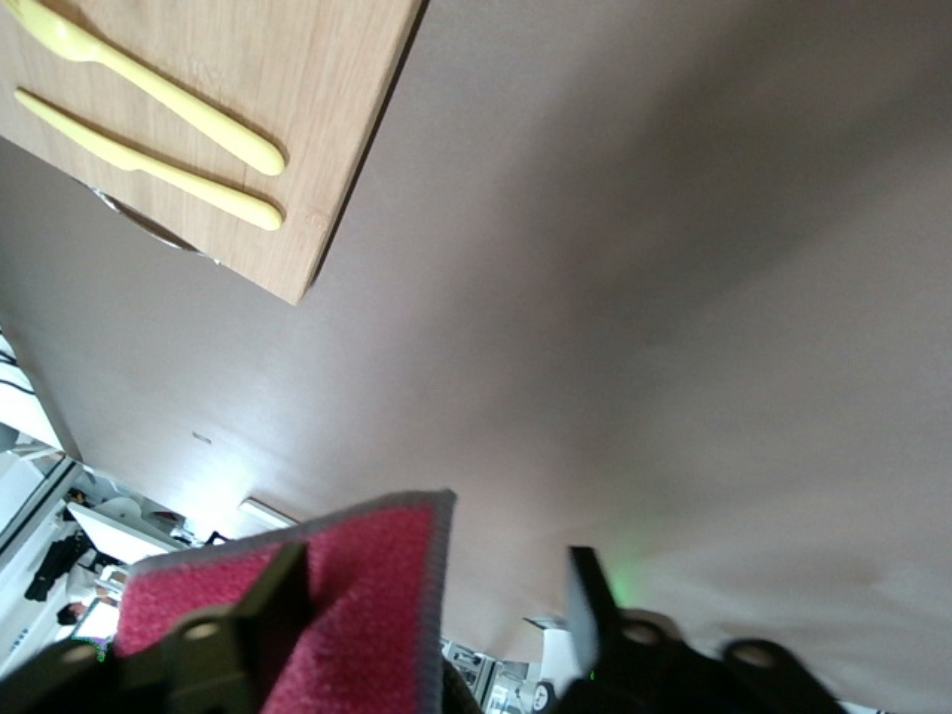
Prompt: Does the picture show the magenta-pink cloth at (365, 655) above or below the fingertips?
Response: below

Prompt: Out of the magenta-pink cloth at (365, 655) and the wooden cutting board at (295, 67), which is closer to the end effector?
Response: the magenta-pink cloth

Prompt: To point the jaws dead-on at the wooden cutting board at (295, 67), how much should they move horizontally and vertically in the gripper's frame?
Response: 7.4 cm left, 18.2 cm up

